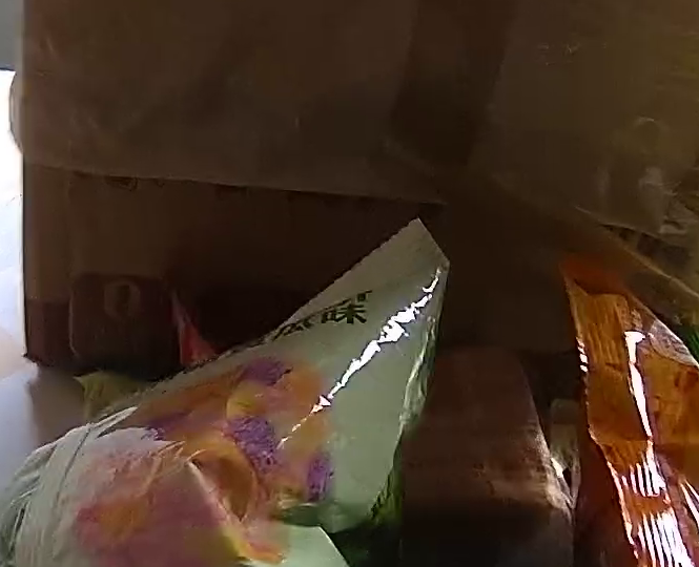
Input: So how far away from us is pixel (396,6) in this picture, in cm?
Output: about 20.3 cm
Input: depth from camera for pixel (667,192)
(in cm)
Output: about 25.5 cm
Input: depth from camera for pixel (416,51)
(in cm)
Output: about 21.3 cm
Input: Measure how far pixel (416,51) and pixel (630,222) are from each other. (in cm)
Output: about 9.9 cm
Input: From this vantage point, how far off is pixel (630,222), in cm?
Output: about 26.0 cm
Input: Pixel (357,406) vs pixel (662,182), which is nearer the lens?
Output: pixel (357,406)
